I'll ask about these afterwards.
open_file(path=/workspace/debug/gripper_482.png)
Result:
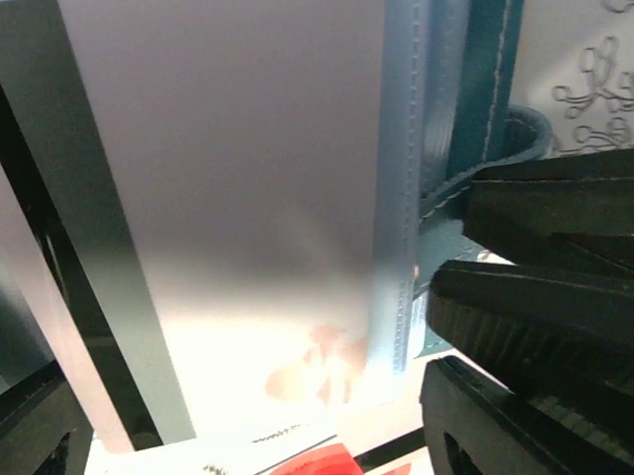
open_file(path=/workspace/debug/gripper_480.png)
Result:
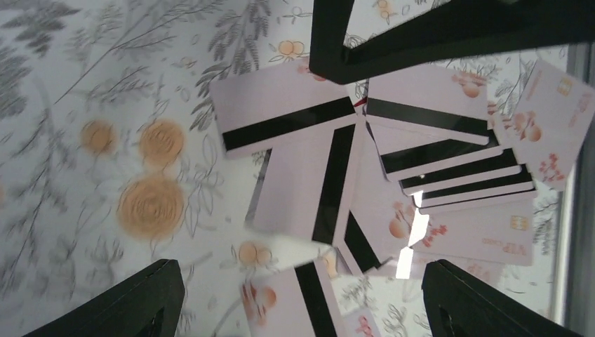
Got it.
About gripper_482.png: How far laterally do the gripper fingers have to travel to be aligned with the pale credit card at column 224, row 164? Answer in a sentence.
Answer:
To be in line with the pale credit card at column 224, row 164, the fingertips should slide 0.5 centimetres left.
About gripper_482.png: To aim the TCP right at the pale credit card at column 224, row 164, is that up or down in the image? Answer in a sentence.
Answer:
To point straight at the pale credit card at column 224, row 164, the robot's hand shifts in its camera picture up.
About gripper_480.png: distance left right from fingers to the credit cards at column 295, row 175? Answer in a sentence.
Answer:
Lining my fingers up with the credit cards at column 295, row 175 takes a sideways move of 0.5 centimetres left.
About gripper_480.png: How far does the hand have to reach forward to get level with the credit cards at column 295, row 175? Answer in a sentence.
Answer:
Along the gripper's pointing direction, the credit cards at column 295, row 175 lie ahead of the fingertips by 9.6 centimetres.
